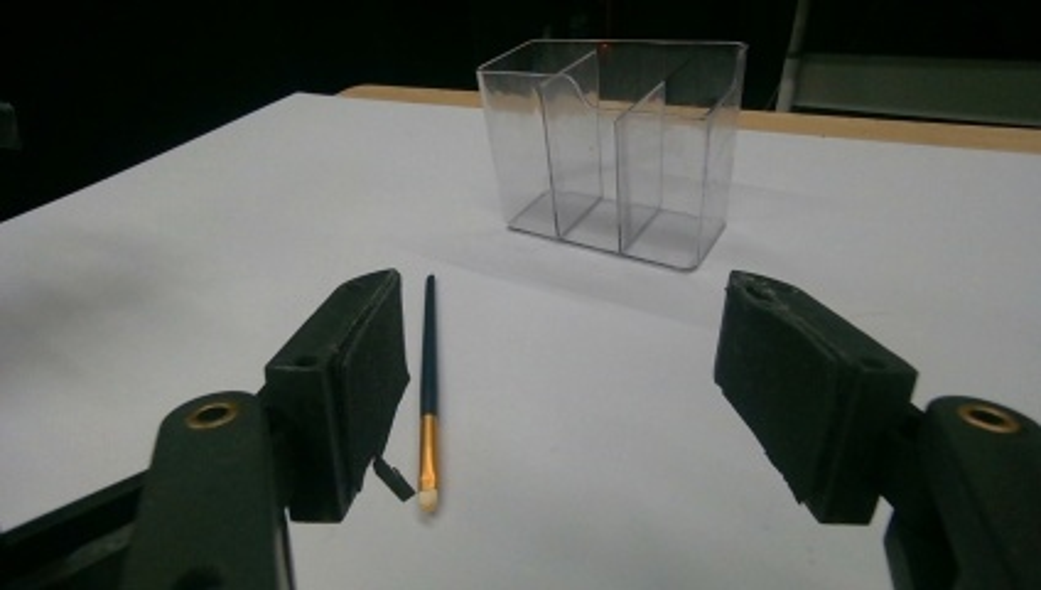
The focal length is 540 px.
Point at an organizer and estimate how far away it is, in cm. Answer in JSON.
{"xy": [612, 111], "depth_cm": 25.4}
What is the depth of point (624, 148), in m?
0.26
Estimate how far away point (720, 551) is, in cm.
17.6
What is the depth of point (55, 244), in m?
0.42
